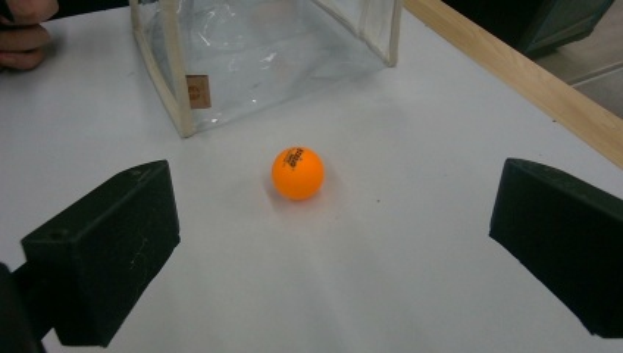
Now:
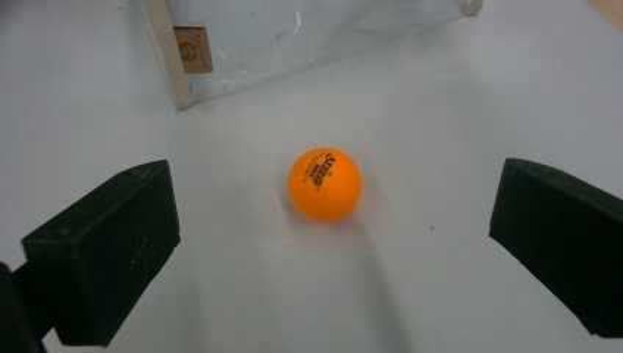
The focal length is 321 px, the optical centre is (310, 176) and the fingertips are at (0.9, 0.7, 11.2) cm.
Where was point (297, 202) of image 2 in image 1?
[279, 185]
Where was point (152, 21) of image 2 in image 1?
[168, 74]
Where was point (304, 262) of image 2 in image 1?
[287, 231]
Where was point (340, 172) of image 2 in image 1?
[307, 158]
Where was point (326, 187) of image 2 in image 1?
[299, 167]
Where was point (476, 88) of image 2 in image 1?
[400, 112]
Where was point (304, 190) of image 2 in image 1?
[284, 172]
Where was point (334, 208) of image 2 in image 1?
[305, 182]
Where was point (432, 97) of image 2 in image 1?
[370, 119]
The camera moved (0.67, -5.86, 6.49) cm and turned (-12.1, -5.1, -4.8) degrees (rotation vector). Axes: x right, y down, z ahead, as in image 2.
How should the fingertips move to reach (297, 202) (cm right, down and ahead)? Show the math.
Same point in image 1: (279, 185)
Lens distortion: small
Without the rotation = (279, 185) rotated by (12.1, 5.1, 4.8) degrees = (310, 115)
Disparity in y = 115 − 202 = -87 px
Pixels from centre = 115 − 176 = -61 px
Depth = (focal length × move down − pixels from centre × move ahead) / disparity = (321 × (-5.86) − (-61) × 6.49) / (-87) = (-1881.06 − (-395.89)) / (-87) = -1485.17 / (-87) = 17.1 cm
Right of the camera = (x − centre x) × depth / focal length = (297 − 310) × 17.1 / 321 = -0.7 cm
Down from the camera = (y − centre y) × depth / focal length = (202 − 176) × 17.1 / 321 = 1.4 cm
Offset = (right, down, depth) − fingertips = (-0.7, 1.4, 17.1) − (0.9, 0.7, 11.2) = (-1.6, 0.7, 5.9) cm
Is that point where the fingertips would close? no
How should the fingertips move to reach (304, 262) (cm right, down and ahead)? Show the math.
Same point in image 1: (287, 231)
Lens distortion: small
Without the rotation = (287, 231) rotated by (12.1, 5.1, 4.8) degrees = (314, 162)
Disparity in y = 162 − 262 = -100 px
Pixels from centre = 162 − 176 = -14 px
Depth = (focal length × move down − pixels from centre × move ahead) / disparity = (321 × (-5.86) − (-14) × 6.49) / (-100) = (-1881.06 − (-90.86)) / (-100) = -1790.2 / (-100) = 17.9 cm
Right of the camera = (x − centre x) × depth / focal length = (304 − 310) × 17.9 / 321 = -0.3 cm
Down from the camera = (y − centre y) × depth / focal length = (262 − 176) × 17.9 / 321 = 4.8 cm
Offset = (right, down, depth) − fingertips = (-0.3, 4.8, 17.9) − (0.9, 0.7, 11.2) = (-1.2, 4.1, 6.7) cm
Is that point where the fingertips would close? no
